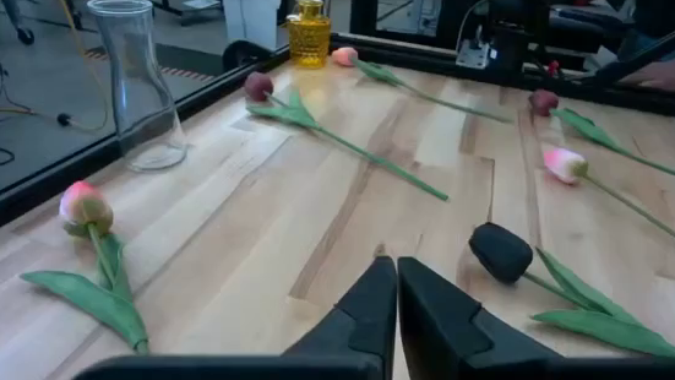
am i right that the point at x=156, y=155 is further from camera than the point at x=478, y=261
Yep
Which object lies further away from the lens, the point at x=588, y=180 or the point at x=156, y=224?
point at x=588, y=180
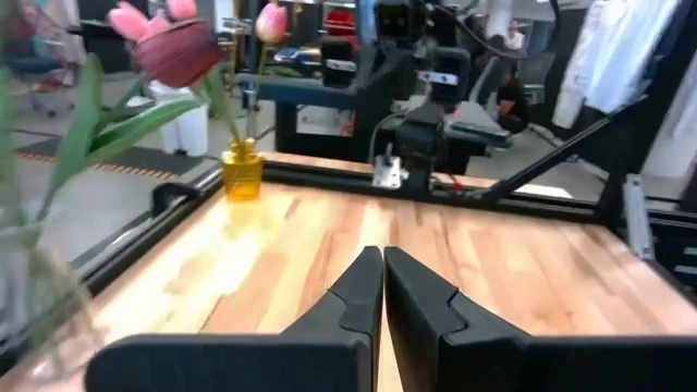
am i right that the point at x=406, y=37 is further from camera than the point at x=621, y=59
Nope
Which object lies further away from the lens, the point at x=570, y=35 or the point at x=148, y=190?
point at x=570, y=35
